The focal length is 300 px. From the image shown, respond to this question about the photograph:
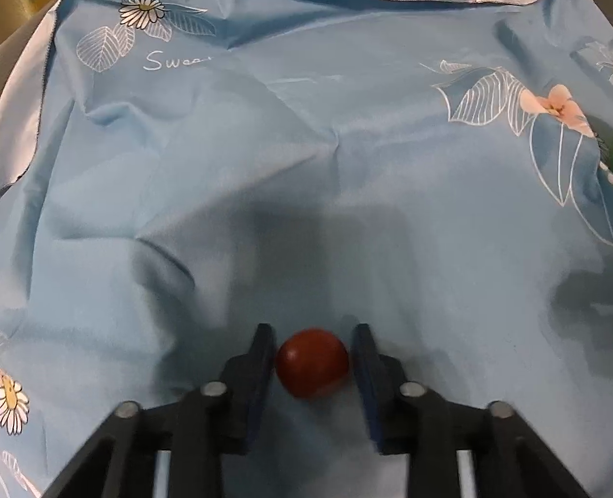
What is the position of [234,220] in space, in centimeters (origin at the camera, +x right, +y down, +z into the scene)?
(-3.5, -1.4, 14.0)

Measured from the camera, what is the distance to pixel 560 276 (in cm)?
12.4

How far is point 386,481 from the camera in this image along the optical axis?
0.298 feet

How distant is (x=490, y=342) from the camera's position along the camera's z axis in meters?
0.12

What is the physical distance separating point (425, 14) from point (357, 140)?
383 millimetres

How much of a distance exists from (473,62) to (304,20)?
0.750 ft

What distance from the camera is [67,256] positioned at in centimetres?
12.9

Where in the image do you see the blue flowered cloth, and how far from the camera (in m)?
(316,175), 0.146 m

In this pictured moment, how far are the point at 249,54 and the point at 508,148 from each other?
27.8 centimetres

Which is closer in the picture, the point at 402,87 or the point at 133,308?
the point at 133,308

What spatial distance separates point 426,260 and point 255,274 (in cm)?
8.5

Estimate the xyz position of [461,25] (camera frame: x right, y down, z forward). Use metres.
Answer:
(0.225, -0.337, 0.302)

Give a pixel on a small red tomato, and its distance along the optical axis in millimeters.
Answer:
(311,362), 101 millimeters

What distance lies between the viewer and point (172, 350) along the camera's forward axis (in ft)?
0.33

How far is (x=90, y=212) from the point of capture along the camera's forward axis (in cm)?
17.1

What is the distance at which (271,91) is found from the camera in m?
0.21

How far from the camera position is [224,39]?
29.5cm

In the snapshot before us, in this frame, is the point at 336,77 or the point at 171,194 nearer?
the point at 171,194

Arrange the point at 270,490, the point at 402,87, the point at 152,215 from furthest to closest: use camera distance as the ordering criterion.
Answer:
the point at 402,87 > the point at 152,215 > the point at 270,490
